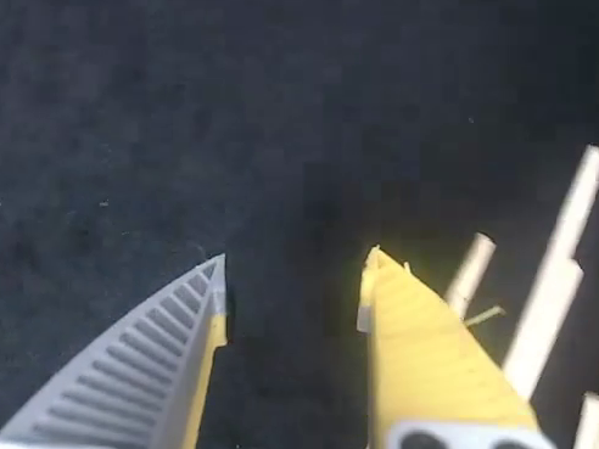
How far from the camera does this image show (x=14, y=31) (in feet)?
0.471

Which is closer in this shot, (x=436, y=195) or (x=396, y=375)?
(x=396, y=375)

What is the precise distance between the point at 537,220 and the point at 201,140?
0.340 feet

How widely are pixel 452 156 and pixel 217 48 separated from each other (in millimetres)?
75

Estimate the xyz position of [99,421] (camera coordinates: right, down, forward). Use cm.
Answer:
(-2.9, 2.9, 8.3)

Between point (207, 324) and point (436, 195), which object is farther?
point (436, 195)

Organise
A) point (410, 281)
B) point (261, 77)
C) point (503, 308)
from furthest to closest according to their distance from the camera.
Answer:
point (503, 308), point (261, 77), point (410, 281)

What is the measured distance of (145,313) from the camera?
109mm

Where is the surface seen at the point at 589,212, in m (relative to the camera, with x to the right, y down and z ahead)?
(0.088, -0.004, 0.171)

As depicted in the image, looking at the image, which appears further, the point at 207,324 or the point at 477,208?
the point at 477,208

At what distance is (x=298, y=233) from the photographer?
16.4 centimetres

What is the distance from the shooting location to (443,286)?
17.3 cm

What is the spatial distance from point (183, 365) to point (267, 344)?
77 mm

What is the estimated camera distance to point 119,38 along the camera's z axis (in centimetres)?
14.6

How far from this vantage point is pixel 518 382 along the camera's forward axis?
0.599ft

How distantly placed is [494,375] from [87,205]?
0.379 feet

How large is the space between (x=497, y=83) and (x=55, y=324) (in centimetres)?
14.7

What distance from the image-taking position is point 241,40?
5.89 inches

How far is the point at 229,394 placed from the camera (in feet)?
0.576

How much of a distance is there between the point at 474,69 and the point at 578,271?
0.072m

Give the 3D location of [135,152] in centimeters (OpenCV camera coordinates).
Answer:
(-4.6, -2.0, 15.4)

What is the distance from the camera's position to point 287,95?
0.154m

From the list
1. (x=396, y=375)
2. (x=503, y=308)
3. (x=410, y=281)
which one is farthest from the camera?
(x=503, y=308)
